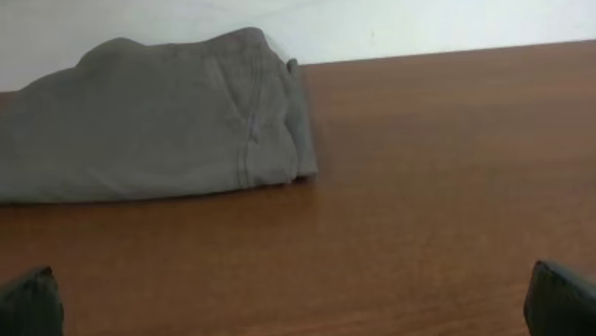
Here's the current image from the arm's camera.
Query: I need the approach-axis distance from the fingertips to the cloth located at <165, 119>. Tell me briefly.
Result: About 13.5 inches along the axis.
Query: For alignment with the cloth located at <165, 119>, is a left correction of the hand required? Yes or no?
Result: Yes
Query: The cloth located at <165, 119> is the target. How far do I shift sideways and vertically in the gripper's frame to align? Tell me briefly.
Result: Move the gripper 4.9 inches left and 5.1 inches down.
